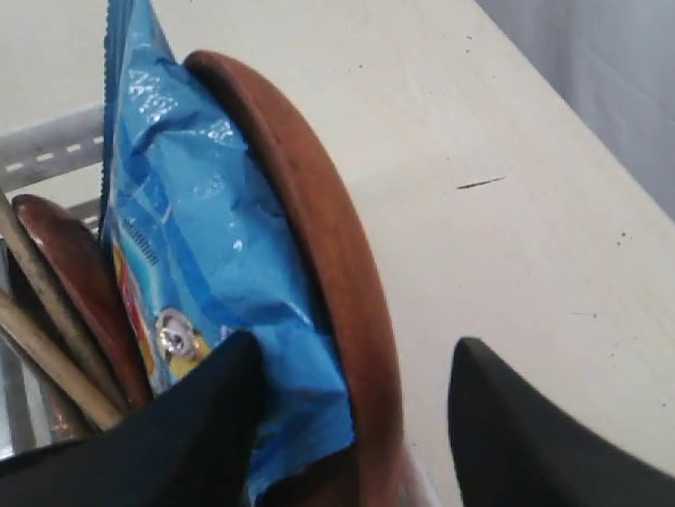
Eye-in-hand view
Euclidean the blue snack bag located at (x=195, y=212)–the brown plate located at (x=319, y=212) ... 4 centimetres
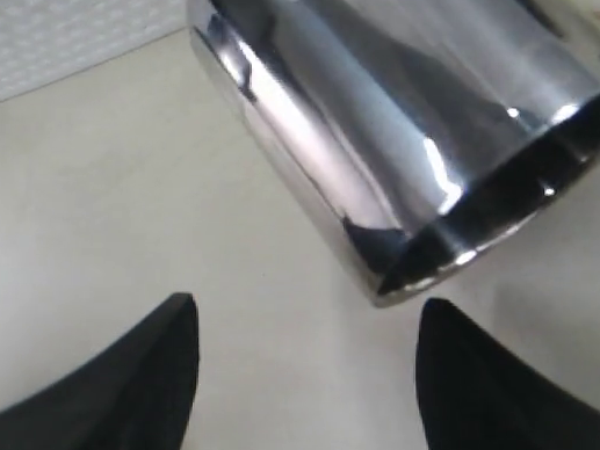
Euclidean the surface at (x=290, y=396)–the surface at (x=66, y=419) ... 11 centimetres
